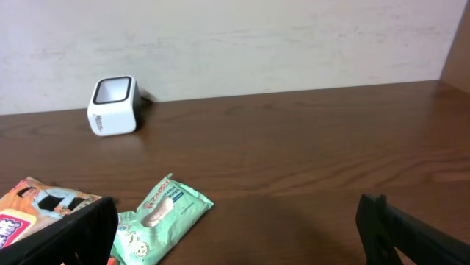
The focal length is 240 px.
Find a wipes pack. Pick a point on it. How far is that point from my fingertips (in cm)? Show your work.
Where the fingertips would meet: pixel (232, 219), depth ≈ 9.5 cm
Wipes pack: pixel (152, 227), depth ≈ 25.0 cm
Forward = object depth - fingertip depth = 25.0 - 9.5 = 15.5 cm
Right of the fingertips ≈ -8.5 cm
Down from the fingertips ≈ 6.7 cm
Distance = √(forward² + right² + down²) = √(15.5² + (-8.5)² + 6.7²) = 18.9 cm
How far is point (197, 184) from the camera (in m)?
0.343
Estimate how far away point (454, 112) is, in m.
0.454
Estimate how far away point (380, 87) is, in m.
0.581
